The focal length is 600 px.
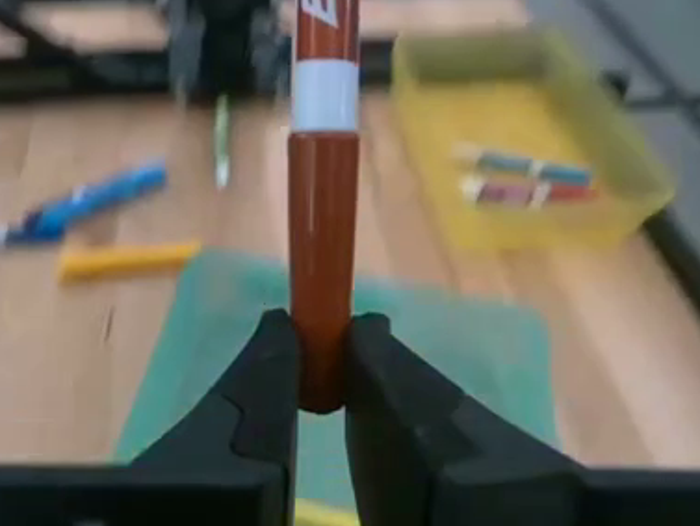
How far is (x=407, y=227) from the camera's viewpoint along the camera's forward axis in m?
0.557

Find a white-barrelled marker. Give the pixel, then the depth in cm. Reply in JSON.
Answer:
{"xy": [325, 30], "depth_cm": 9.8}

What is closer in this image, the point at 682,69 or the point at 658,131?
the point at 658,131

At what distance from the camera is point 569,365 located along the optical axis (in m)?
0.493

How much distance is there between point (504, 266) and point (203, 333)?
0.868ft

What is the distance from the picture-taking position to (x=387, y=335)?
0.098 meters

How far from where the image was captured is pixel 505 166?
2.013 feet

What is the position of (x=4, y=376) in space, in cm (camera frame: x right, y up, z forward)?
(-25.3, -8.4, 41.1)

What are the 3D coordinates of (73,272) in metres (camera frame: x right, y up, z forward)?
(-0.226, -0.008, 0.466)

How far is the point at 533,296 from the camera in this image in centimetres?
52.9

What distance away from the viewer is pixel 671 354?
0.512 metres

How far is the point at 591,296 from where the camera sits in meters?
0.538

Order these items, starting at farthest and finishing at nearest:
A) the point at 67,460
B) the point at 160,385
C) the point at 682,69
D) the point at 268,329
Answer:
1. the point at 682,69
2. the point at 160,385
3. the point at 67,460
4. the point at 268,329

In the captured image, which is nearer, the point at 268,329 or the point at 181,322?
the point at 268,329

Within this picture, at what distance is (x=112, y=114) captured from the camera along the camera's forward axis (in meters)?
0.597

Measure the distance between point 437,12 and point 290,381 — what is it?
799 mm

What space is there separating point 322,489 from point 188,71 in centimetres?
43.1

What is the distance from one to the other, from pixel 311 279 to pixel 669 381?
0.474 m
